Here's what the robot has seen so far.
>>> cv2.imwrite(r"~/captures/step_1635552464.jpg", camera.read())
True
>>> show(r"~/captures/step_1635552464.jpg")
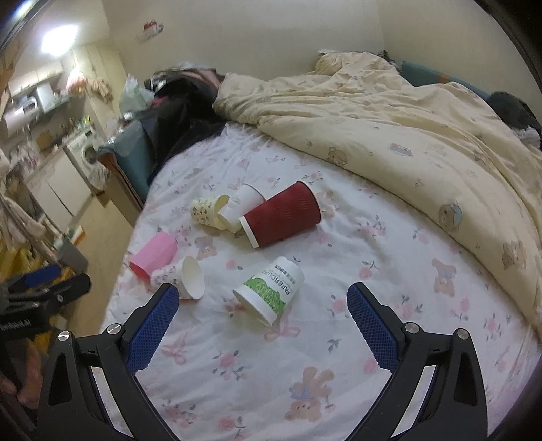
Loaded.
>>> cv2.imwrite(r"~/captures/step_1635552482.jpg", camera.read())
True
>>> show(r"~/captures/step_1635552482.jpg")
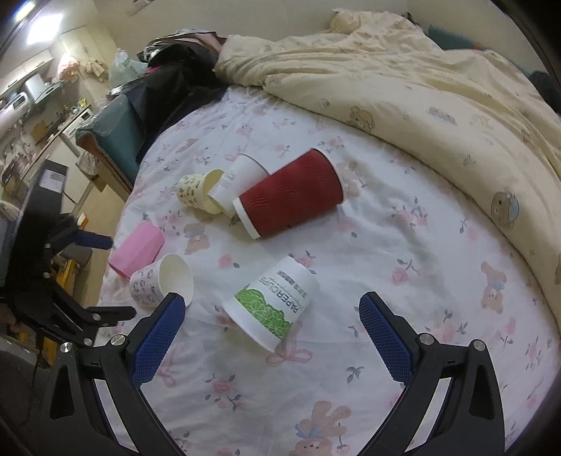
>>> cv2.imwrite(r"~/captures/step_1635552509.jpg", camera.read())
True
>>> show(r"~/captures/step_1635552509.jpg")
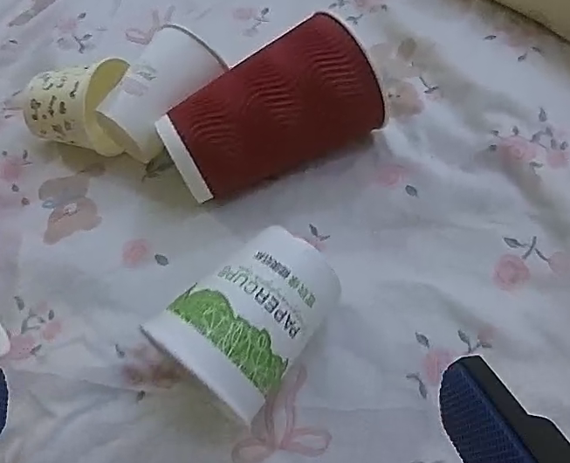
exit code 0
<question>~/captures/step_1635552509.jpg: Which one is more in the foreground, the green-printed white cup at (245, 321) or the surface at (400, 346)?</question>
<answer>The green-printed white cup at (245, 321)</answer>
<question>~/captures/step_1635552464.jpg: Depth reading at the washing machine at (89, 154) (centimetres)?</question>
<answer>190.4cm</answer>
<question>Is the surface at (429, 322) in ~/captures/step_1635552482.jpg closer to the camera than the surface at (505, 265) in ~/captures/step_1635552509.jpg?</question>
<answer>Yes</answer>
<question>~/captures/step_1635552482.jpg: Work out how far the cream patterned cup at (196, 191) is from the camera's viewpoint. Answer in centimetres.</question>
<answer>29.7cm</answer>
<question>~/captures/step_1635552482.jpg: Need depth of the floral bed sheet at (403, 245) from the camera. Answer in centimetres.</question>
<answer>23.0cm</answer>
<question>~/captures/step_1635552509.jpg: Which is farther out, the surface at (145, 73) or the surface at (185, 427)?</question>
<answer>The surface at (145, 73)</answer>
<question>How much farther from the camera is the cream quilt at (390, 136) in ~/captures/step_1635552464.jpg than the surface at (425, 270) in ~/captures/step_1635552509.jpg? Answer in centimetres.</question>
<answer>10.2cm</answer>
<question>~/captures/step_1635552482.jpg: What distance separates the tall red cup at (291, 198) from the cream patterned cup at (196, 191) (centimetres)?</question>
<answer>14.1cm</answer>
